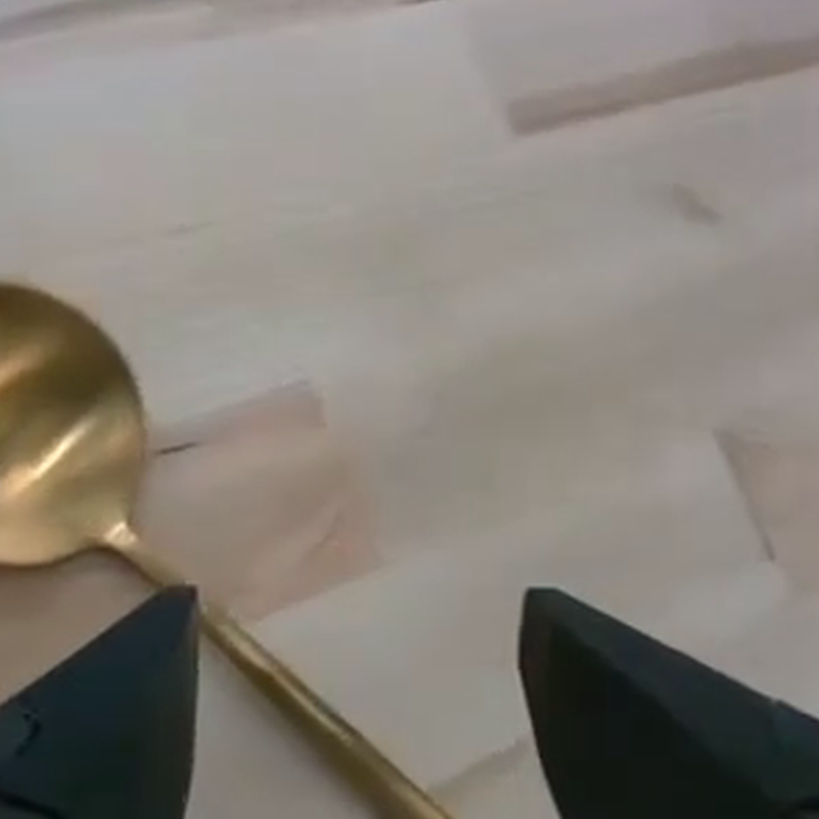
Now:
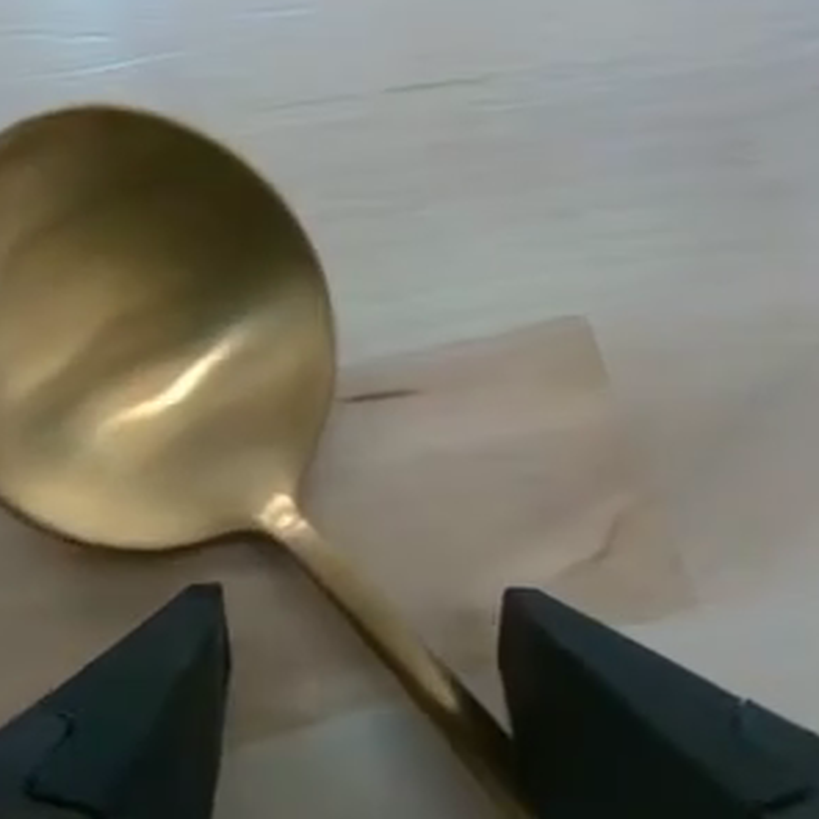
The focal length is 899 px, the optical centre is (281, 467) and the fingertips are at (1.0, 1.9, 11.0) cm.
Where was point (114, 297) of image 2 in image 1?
[8, 407]
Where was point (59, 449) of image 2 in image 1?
out of view
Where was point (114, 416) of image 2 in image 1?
[13, 482]
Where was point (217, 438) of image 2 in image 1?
[77, 489]
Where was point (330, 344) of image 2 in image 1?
[141, 421]
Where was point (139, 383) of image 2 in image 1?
[28, 459]
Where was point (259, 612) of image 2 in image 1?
[108, 598]
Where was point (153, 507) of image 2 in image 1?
[40, 538]
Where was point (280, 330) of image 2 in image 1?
[113, 416]
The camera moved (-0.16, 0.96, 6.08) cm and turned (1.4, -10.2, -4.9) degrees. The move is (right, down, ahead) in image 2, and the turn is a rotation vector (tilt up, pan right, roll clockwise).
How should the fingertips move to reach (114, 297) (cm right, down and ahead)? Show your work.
In image 1: (8, 407)
Lens distortion: small
Without the rotation = (8, 407) rotated by (-1.4, 10.2, 4.9) degrees = (181, 415)
Parallax in y = 415 − 297 = 118 px
Pixels from centre = 415 − 467 = -52 px
Depth = (focal length × move down − pixels from centre × move ahead) ÷ parallax = (899 × 0.96 − (-52) × 6.08) ÷ 118 = (863.04 − (-316.16)) ÷ 118 = 1179.2 ÷ 118 = 10.0 cm
Right of the camera = (x − centre x) × depth ÷ focal length = (114 − 281) × 10.0 ÷ 899 = -1.9 cm
Down from the camera = (y − centre y) × depth ÷ focal length = (297 − 467) × 10.0 ÷ 899 = -1.9 cm
From the fingertips = (right, down, depth) − fingertips = (-1.9, -1.9, 10.0) − (1.0, 1.9, 11.0) = (-2.9, -3.8, -1.0) cm
Between the fingers? no
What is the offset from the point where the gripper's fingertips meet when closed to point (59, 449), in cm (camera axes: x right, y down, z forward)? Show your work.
In image 1: out of view, so can't triangulate
Depth ≈ 10.1 cm
Right of the camera = (x − centre x) × depth ÷ focal length = (59 − 281) × 10.1 ÷ 899 = -2.5 cm
Down from the camera = (y − centre y) × depth ÷ focal length = (449 − 467) × 10.1 ÷ 899 = -0.2 cm
From the fingertips = (right, down, depth) − fingertips = (-2.5, -0.2, 10.1) − (1.0, 1.9, 11.0) = (-3.5, -2.1, -0.9) cm
Between the fingers? no
